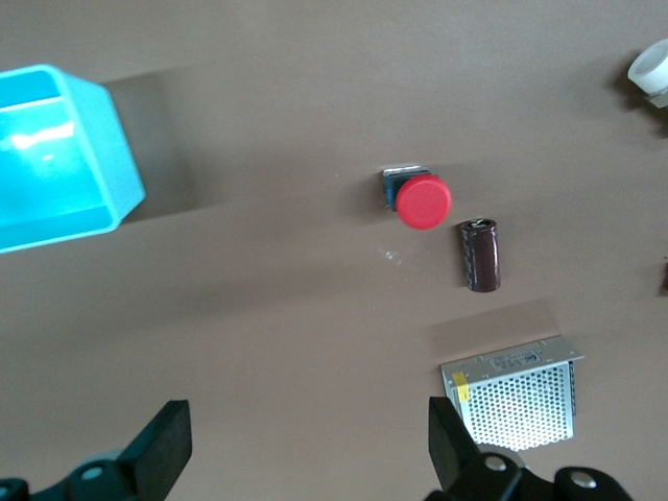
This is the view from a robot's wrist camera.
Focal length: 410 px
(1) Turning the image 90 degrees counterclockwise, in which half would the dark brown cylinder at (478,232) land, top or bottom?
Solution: top
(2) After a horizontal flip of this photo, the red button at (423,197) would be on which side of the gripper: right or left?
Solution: left
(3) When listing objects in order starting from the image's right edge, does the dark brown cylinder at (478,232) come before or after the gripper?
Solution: before
